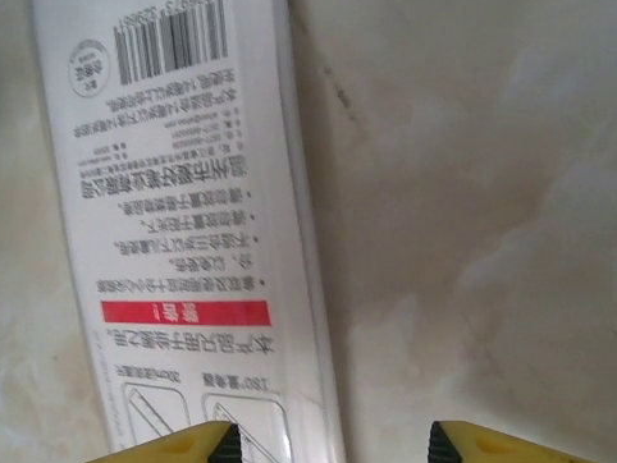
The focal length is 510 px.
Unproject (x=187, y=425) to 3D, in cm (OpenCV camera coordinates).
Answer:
(-3.4, 5.5, 14.0)

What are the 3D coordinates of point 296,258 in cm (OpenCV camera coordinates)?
(-0.3, 0.6, 11.7)

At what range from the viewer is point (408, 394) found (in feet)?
0.35

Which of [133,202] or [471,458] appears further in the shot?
[133,202]

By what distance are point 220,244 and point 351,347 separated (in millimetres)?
42

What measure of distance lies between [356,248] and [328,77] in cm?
3.7

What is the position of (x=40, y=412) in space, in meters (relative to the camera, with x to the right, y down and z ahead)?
(-0.098, 0.066, 0.185)

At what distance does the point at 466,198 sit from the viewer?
0.313 feet

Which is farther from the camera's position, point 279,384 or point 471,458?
point 279,384

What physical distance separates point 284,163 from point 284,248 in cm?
2.0

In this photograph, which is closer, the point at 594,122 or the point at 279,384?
the point at 594,122

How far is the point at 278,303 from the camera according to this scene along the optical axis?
121 mm

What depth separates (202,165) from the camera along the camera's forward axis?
128 mm

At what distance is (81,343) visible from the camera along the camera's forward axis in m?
0.17

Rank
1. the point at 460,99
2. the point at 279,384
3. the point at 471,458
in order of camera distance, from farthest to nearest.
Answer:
the point at 279,384
the point at 460,99
the point at 471,458

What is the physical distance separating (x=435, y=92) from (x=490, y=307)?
0.04 metres

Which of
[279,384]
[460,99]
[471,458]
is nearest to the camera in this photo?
[471,458]

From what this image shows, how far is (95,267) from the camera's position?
0.496ft

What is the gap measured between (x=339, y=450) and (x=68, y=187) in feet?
0.36

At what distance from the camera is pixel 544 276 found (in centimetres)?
9.0

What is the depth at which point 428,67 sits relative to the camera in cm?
9.6

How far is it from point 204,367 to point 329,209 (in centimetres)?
5.7

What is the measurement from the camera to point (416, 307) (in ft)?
0.34
